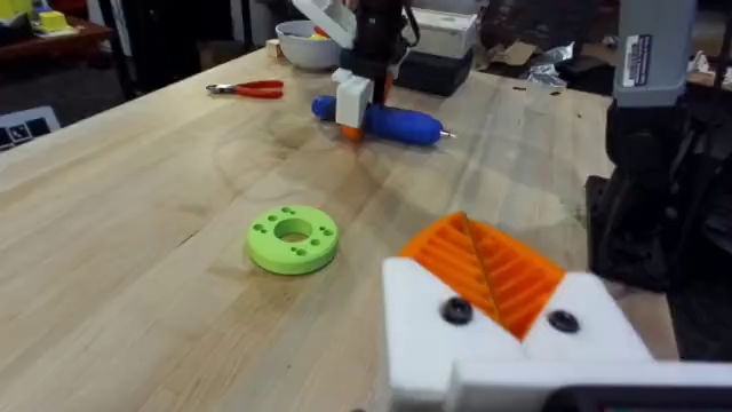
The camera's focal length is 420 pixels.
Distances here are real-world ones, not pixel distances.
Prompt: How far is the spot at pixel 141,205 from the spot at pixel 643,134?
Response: The straight-line distance between the spot at pixel 141,205 and the spot at pixel 643,134 is 509 mm.

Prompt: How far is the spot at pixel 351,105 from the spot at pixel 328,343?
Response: The straight-line distance between the spot at pixel 351,105 and the spot at pixel 328,343 is 346 mm.

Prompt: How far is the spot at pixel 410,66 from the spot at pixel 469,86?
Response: The straight-line distance between the spot at pixel 410,66 and the spot at pixel 469,86 is 142 mm.

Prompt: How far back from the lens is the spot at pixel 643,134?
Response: Measured from the camera, the spot at pixel 643,134 is 378 mm away.

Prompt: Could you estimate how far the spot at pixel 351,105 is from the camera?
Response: Relative to the camera, the spot at pixel 351,105 sits at a depth of 571 mm.

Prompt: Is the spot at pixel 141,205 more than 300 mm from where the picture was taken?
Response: Yes.

